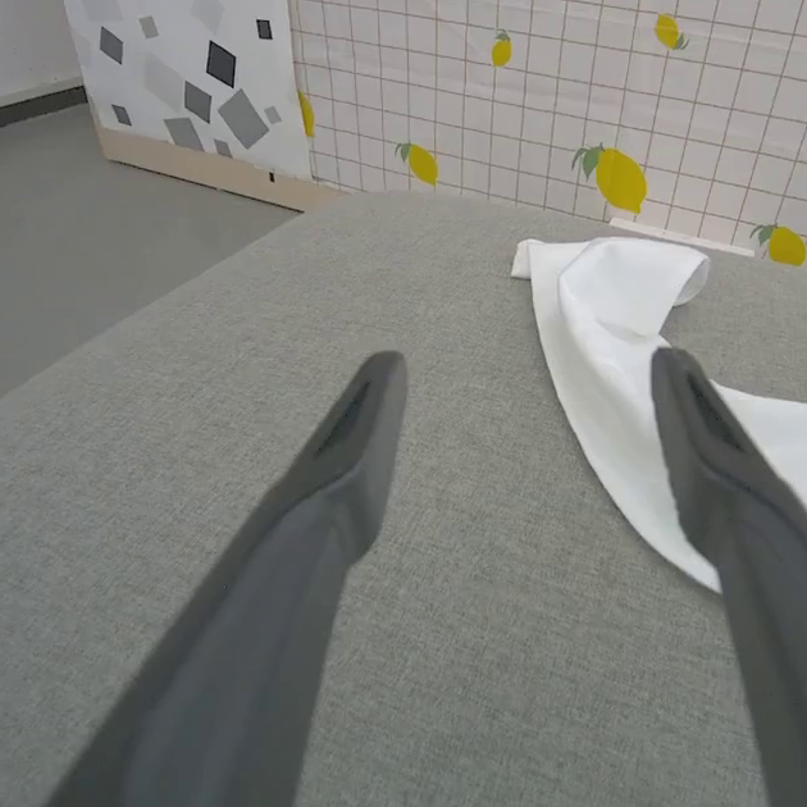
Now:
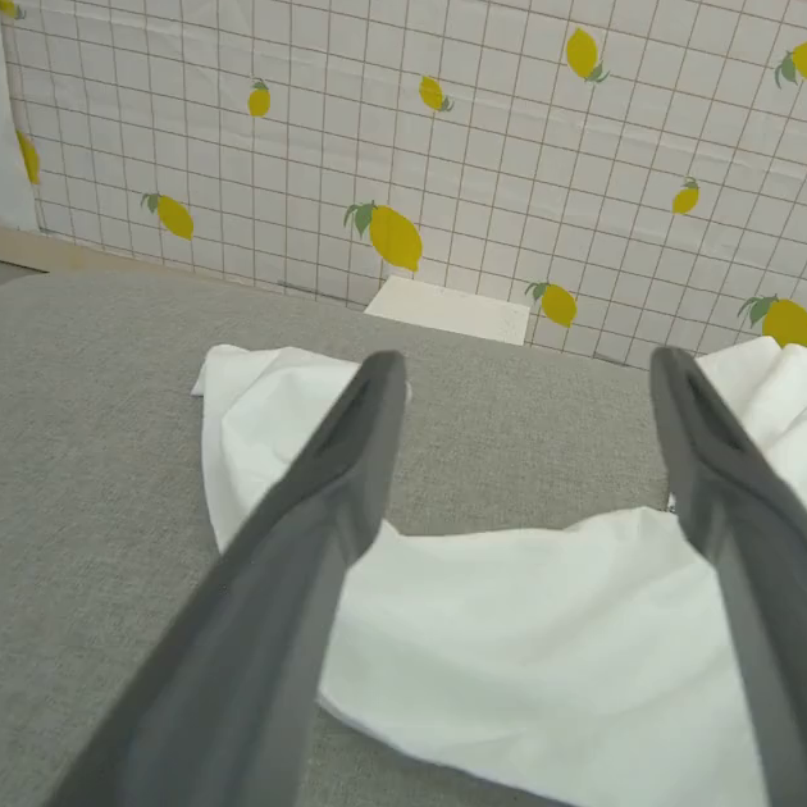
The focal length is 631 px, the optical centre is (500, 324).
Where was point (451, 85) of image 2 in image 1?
[688, 21]
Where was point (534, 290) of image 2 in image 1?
[761, 232]
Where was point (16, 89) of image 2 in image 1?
[298, 53]
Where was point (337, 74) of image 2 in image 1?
[575, 19]
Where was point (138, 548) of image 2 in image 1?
[492, 375]
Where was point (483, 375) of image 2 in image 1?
[752, 277]
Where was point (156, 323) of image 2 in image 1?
[461, 225]
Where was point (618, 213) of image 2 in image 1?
out of view
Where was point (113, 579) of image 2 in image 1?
[478, 393]
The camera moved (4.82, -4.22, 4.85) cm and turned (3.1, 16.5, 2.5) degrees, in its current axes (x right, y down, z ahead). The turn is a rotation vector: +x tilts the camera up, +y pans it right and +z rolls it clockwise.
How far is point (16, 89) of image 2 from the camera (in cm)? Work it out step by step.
Same point in image 1: (298, 53)
Lens distortion: too large to triangulate
Depth by eye ≈ 88.8 cm
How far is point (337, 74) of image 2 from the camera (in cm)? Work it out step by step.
Same point in image 1: (575, 19)
Lens distortion: small
Without the rotation = (575, 19) rotated by (-3.1, -16.5, -2.5) degrees = (380, 58)
Parallax in x = 380 - 337 = 43 px
Pixels from centre = 380 - 500 = -120 px
Depth = (focal length × move right - pixels from centre × move ahead) / parallax = (631 × 4.82 - (-120) × 4.85) / 43 = (3041.42 - (-582)) / 43 = 3623.42 / 43 = 84.3 cm
